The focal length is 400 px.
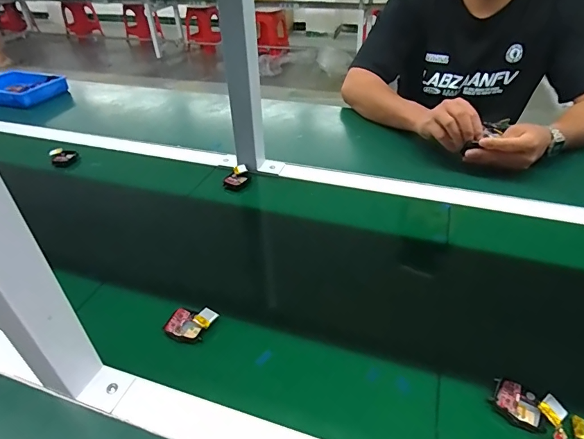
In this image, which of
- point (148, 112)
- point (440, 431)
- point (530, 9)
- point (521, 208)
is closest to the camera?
point (440, 431)

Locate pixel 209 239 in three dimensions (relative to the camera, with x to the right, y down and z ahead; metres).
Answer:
(-0.146, 0.036, 0.699)

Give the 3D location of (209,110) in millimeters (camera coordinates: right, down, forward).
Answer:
(-202, -269, 977)

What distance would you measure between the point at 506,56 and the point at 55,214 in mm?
954

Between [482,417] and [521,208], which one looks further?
[521,208]

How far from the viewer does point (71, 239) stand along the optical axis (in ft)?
2.16

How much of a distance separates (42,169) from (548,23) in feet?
3.34

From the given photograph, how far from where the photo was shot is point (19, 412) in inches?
14.67

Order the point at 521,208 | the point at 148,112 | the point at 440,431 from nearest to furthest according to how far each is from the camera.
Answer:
the point at 440,431 → the point at 521,208 → the point at 148,112

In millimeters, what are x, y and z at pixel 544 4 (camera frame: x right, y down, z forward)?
(502, -426, 789)

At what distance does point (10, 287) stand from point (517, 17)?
98.8 centimetres

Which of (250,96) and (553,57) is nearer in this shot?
(250,96)

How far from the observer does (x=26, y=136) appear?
2.701ft

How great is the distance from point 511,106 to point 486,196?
43.9 centimetres

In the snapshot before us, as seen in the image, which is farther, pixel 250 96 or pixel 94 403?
pixel 250 96

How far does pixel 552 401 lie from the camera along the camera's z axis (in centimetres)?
35.8

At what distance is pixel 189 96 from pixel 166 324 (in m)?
0.70

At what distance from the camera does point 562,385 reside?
72.9 centimetres

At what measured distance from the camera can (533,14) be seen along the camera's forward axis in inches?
31.64

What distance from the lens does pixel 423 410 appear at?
367mm

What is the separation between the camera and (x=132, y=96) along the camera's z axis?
107.1cm

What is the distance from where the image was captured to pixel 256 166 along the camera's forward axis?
2.293ft

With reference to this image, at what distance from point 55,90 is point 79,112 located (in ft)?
0.28
